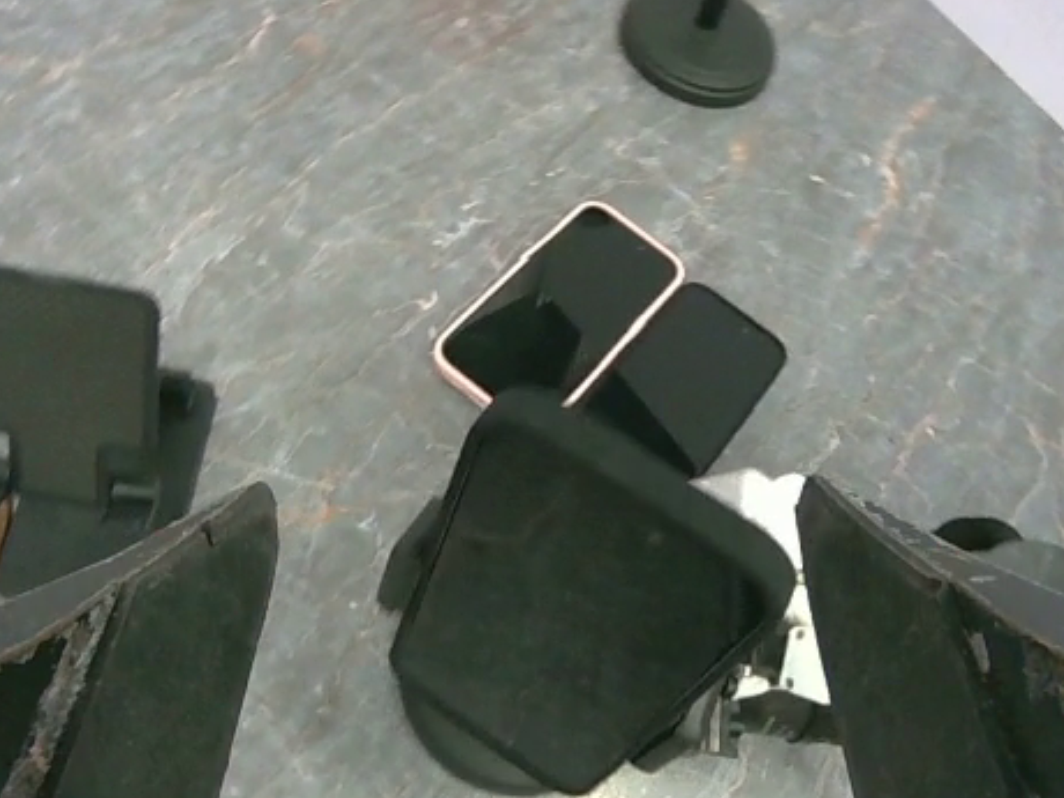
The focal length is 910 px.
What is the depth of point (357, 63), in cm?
56.2
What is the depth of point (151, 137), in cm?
50.4
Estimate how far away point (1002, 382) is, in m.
0.56
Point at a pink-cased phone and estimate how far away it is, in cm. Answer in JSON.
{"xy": [449, 371], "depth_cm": 46.9}
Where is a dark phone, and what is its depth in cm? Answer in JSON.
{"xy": [690, 378], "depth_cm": 50.1}
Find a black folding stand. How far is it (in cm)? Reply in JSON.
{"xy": [58, 371], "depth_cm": 32.0}
